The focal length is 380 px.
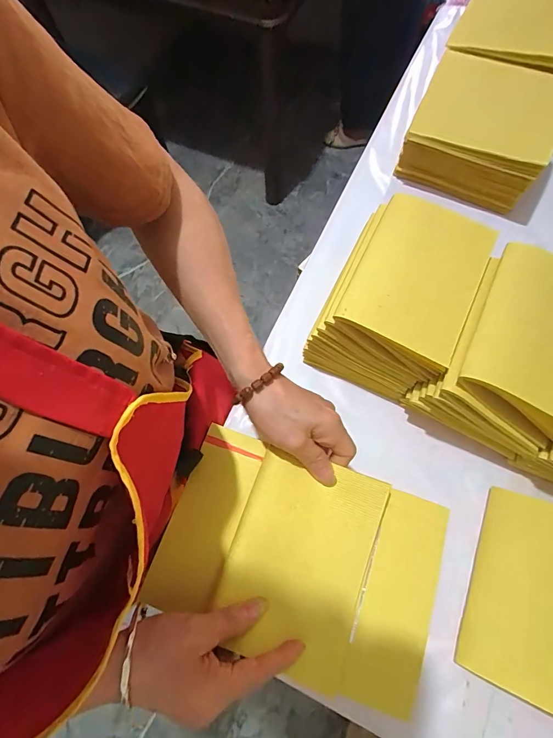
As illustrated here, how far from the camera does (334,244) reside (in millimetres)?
544

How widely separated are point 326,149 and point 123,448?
2.042 metres

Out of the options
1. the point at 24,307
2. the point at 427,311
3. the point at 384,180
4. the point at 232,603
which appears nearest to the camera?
the point at 24,307

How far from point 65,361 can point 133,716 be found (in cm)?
137.8

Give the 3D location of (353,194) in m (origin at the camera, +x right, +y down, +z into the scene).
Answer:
(0.108, -0.247, 0.531)

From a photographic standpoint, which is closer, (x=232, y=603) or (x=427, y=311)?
(x=232, y=603)

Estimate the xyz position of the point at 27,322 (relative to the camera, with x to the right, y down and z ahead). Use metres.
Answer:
(-0.096, -0.018, 0.144)

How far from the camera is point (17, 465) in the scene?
0.481 ft

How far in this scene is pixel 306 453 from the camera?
0.302 meters

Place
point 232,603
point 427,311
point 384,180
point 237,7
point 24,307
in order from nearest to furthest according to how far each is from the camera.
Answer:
1. point 24,307
2. point 232,603
3. point 427,311
4. point 384,180
5. point 237,7

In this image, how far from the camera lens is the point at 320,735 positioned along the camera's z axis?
1.033m

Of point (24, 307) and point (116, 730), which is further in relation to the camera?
point (116, 730)

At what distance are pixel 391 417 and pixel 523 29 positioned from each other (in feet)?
2.176

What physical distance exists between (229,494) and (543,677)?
0.296 m

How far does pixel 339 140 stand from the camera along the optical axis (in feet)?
5.872

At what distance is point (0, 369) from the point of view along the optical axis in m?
0.136

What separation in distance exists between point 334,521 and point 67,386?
0.788 feet

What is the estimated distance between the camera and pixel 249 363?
29.7cm

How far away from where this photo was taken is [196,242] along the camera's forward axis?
0.316 m

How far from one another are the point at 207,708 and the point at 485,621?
9.95 inches

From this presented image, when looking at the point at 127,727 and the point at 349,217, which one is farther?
the point at 127,727

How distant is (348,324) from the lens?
338 mm

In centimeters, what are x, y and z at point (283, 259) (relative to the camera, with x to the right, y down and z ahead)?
(3.2, -46.7, 160.0)
